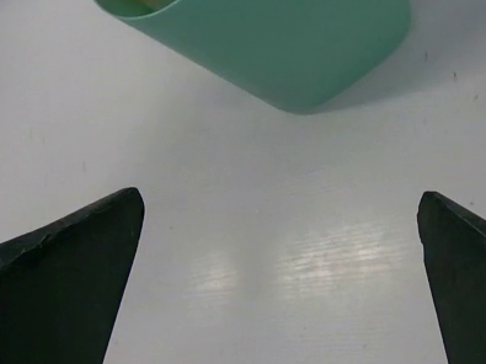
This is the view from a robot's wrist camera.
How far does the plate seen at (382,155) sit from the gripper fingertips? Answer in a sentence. I don't see any plate in this image.
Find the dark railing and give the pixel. I can't spot any dark railing.
